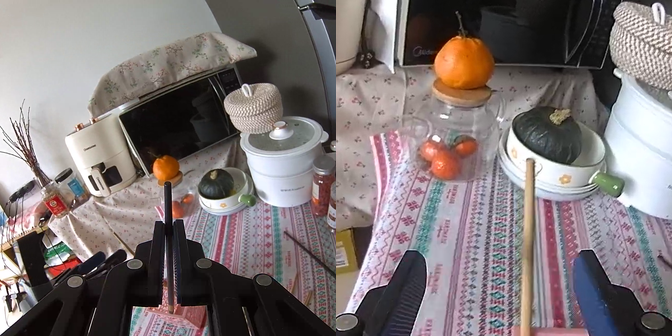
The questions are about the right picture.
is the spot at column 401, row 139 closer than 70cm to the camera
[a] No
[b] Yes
b
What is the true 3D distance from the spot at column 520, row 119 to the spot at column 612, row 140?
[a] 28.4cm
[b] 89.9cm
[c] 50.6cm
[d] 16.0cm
d
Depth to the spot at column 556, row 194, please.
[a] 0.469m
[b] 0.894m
a
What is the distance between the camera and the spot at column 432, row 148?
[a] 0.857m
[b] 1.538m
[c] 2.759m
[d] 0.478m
d
